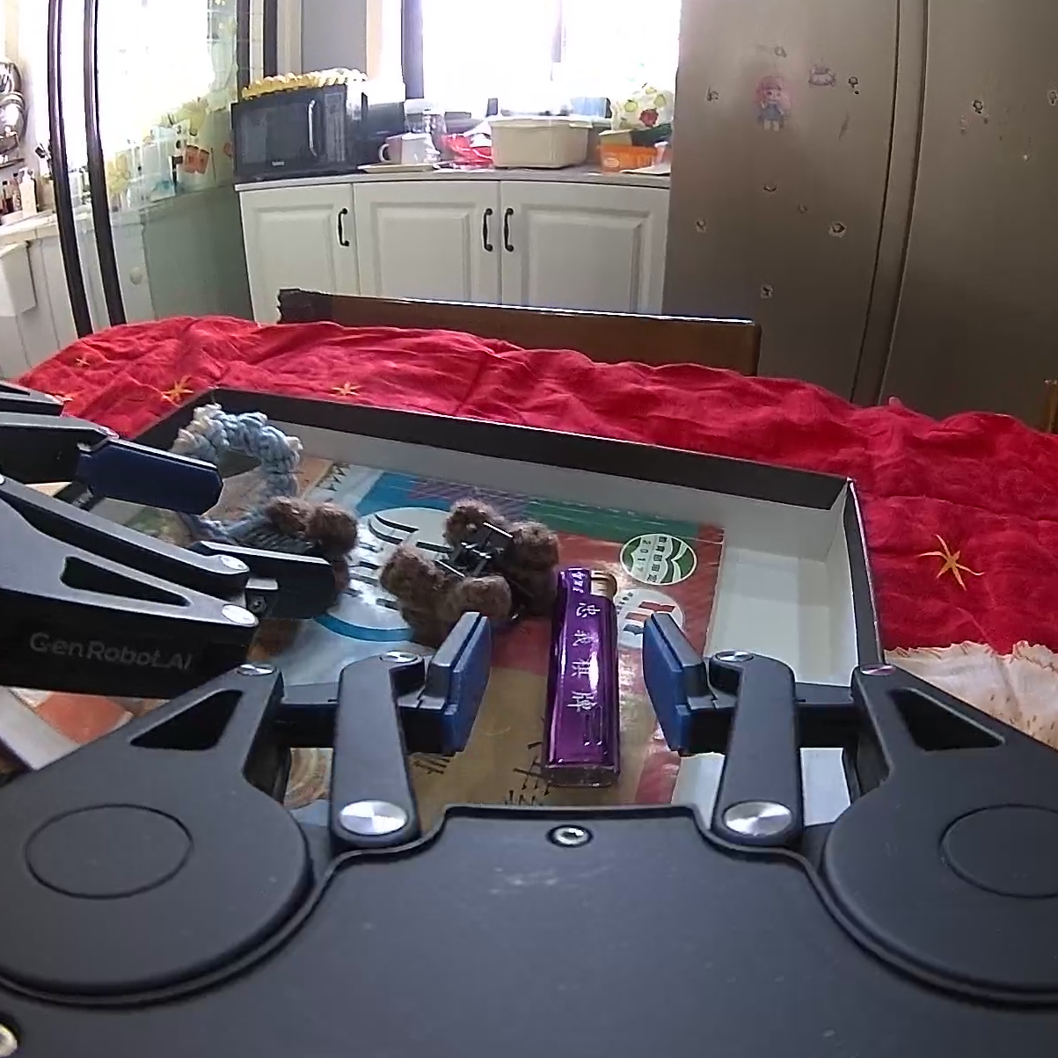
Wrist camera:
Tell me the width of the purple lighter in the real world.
2.0 centimetres.

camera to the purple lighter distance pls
16.6 centimetres.

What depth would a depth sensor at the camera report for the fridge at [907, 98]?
89.1 centimetres.

